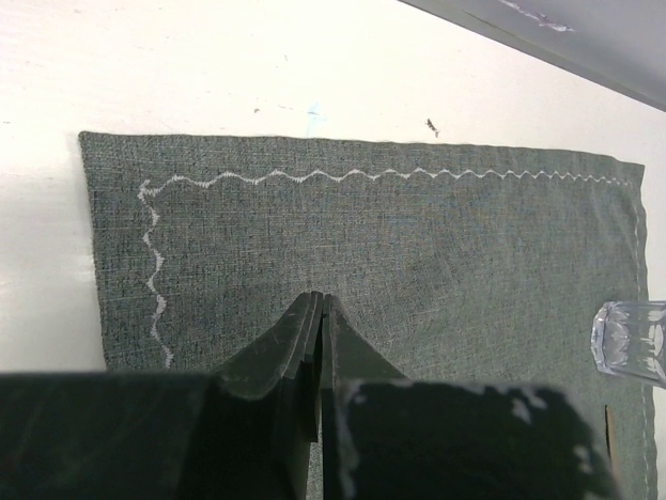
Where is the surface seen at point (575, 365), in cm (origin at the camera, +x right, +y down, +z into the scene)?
(20.1, 9.6, 34.0)

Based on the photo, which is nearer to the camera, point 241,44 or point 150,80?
point 150,80

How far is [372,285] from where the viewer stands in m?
0.222

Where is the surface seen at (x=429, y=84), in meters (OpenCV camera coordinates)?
(0.058, -0.099, 0.250)

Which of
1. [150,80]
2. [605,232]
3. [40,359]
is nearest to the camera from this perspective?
[40,359]

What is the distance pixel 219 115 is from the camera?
178mm

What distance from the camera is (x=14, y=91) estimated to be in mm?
139

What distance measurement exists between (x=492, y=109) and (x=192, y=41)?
201 millimetres

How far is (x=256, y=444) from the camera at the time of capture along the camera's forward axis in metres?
0.053

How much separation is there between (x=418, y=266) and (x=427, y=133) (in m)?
0.079

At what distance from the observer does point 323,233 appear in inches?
8.14

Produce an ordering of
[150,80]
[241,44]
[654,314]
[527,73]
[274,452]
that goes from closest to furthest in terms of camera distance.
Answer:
[274,452] < [150,80] < [241,44] < [527,73] < [654,314]

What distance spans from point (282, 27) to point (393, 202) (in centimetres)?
10.3

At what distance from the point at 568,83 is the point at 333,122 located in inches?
9.76

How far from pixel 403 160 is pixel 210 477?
217 millimetres

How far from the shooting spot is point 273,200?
0.190 metres

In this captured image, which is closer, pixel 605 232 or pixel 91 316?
pixel 91 316

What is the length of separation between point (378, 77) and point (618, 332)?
0.994 feet

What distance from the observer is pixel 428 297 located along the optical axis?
24.5cm

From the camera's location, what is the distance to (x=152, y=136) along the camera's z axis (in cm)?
16.2

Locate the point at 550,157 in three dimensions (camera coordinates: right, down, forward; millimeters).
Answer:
(169, -72, 324)

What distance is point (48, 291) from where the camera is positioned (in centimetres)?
14.2

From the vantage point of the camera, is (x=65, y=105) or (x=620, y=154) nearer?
(x=65, y=105)
